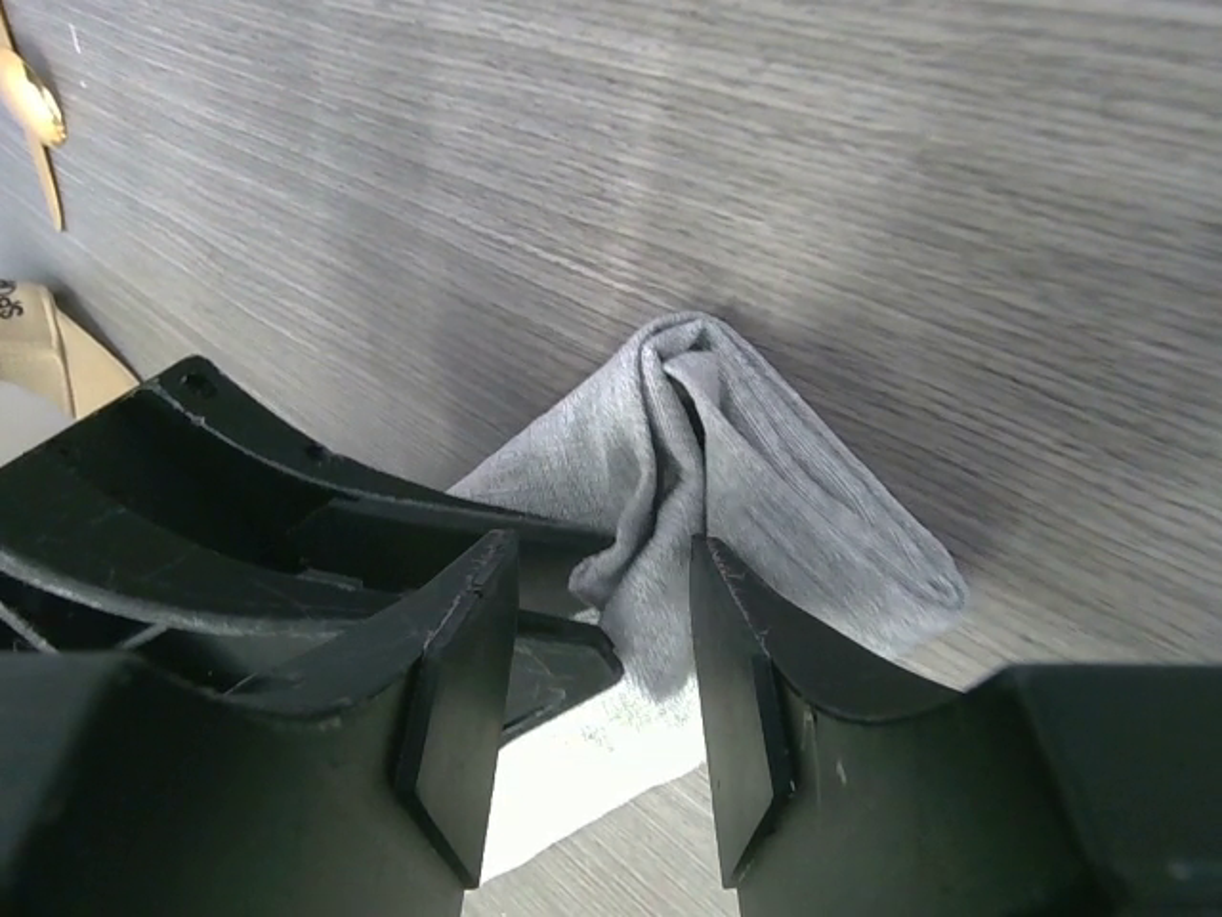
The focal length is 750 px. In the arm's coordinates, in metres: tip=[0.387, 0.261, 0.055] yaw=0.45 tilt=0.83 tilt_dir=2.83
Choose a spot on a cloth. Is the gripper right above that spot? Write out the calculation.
Cloth: pixel (684, 440)
Where the gripper would land: (663, 513)
Error right in the picture ≈ 0.002 m
Error up in the picture ≈ 0.017 m
Picture right, in the arm's axes = (cos(yaw), sin(yaw)) = (cos(0.45), sin(0.45)) = (0.900, 0.435)
Picture up, in the arm's axes = (-sin(yaw), cos(yaw)) = (-0.435, 0.900)
Move = error right · picture right + error up · picture up = 0.002 · (0.900, 0.435) + 0.017 · (-0.435, 0.900) = (-0.006, 0.016) m
Target = tip + move = (0.387, 0.261) + (-0.006, 0.016) = (0.381, 0.277) m
Length of the move = √((-0.006)² + 0.016²) = 0.017 m
Lined up (within 0.02 m)? 0.017 < 0.02, so yes
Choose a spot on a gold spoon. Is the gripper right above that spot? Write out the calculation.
Gold spoon: pixel (31, 104)
Where the gripper would land: (663, 513)
Error right in the picture ≈ -0.374 m
Error up in the picture ≈ 0.106 m
Picture right, in the arm's axes = (cos(yaw), sin(yaw)) = (cos(0.45), sin(0.45)) = (0.900, 0.435)
Picture up, in the arm's axes = (-sin(yaw), cos(yaw)) = (-0.435, 0.900)
Move = error right · picture right + error up · picture up = -0.374 · (0.900, 0.435) + 0.106 · (-0.435, 0.900) = (-0.383, -0.067) m
Target = tip + move = (0.387, 0.261) + (-0.383, -0.067) = (0.004, 0.194) m
Length of the move = √((-0.383)² + (-0.067)²) = 0.389 m
Lined up (within 0.02 m)? 0.389 ≥ 0.02, so no
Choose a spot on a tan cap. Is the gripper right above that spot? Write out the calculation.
Tan cap: pixel (48, 354)
Where the gripper would land: (663, 513)
Error right in the picture ≈ -0.397 m
Error up in the picture ≈ -0.015 m, ignoring height (the point only appears above the landing spot because of the viewpoint)
Picture right, in the arm's axes = (cos(yaw), sin(yaw)) = (cos(0.45), sin(0.45)) = (0.900, 0.435)
Picture up, in the arm's axes = (-sin(yaw), cos(yaw)) = (-0.435, 0.900)
Move = error right · picture right + error up · picture up = -0.397 · (0.900, 0.435) + (-0.015) · (-0.435, 0.900) = (-0.351, -0.186) m
Target = tip + move = (0.387, 0.261) + (-0.351, -0.186) = (0.036, 0.075) m
Length of the move = √((-0.351)² + (-0.186)²) = 0.397 m
Lined up (within 0.02 m)? 0.397 ≥ 0.02, so no
